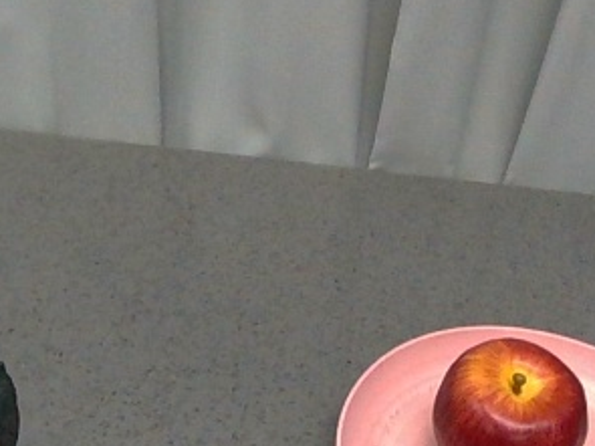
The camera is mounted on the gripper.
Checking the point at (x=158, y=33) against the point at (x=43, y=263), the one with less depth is the point at (x=43, y=263).
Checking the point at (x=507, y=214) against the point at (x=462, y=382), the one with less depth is the point at (x=462, y=382).
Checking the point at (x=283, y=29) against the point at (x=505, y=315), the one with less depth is the point at (x=505, y=315).
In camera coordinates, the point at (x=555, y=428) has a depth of 402 mm.
